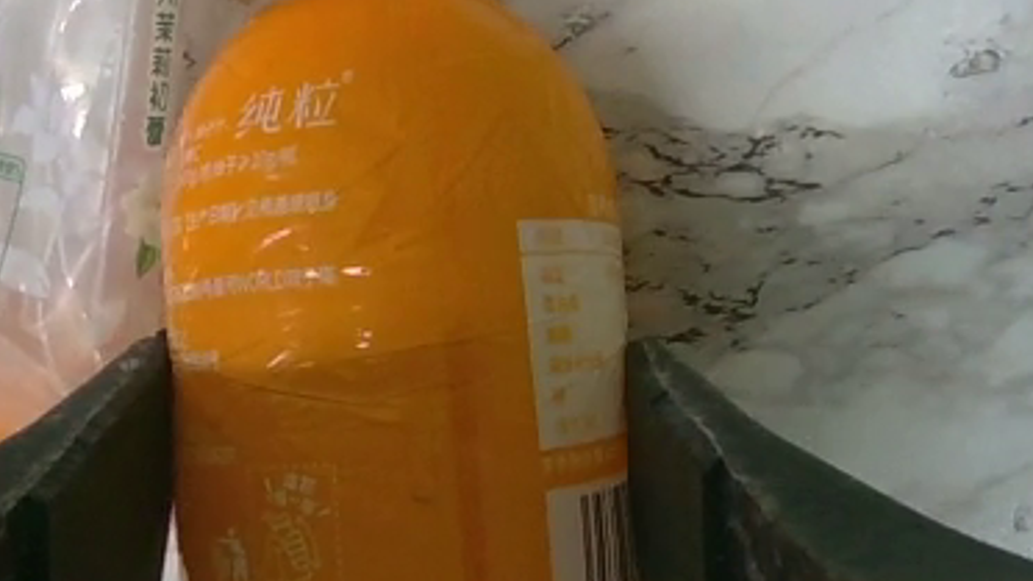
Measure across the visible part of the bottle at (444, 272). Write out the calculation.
Actual size ~ 5.5 cm
Edge pixels: (166, 288), (621, 262)
Size in pixels = sqrt((621 - 166)**2 + (288 - 262)**2) = 456 px
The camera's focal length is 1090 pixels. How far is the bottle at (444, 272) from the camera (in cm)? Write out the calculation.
Depth = focal length * actual size / size in pixels = 1090 * 5.5 / 456 = 13.1 cm
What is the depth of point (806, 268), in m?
0.163
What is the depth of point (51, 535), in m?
0.097
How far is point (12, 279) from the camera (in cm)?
16.4
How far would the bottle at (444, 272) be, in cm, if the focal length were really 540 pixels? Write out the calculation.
Depth = focal length * actual size / size in pixels = 540 * 5.5 / 456 = 6.5 cm
